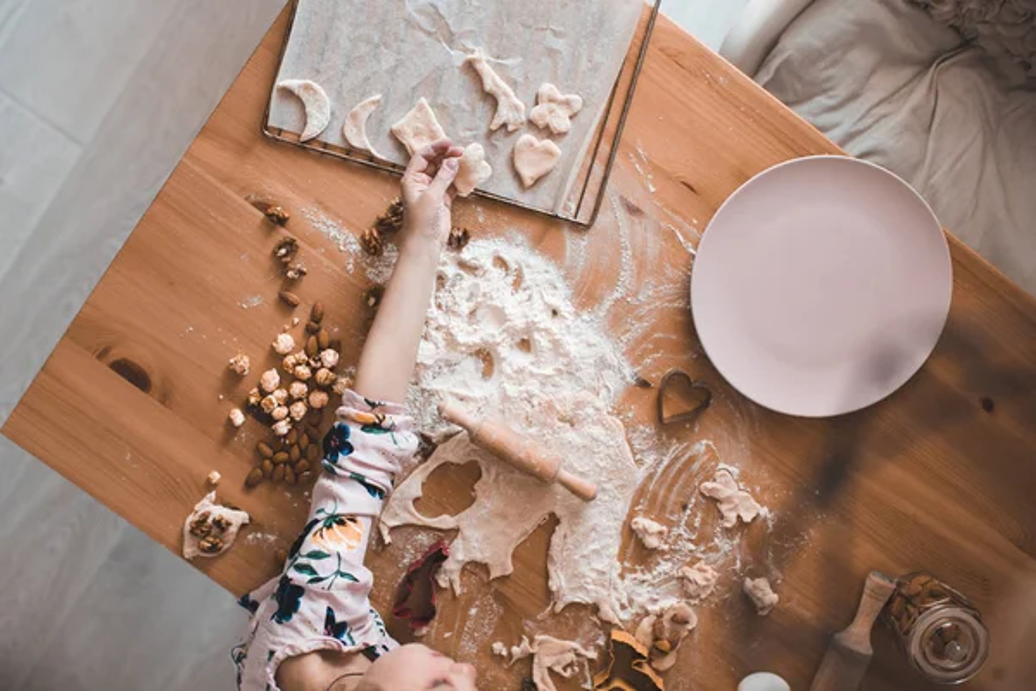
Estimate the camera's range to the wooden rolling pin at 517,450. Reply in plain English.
It's 1.29 metres away.
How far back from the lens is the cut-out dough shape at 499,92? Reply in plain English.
1.32 metres or so.
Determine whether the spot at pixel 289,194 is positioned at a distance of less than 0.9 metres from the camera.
No.
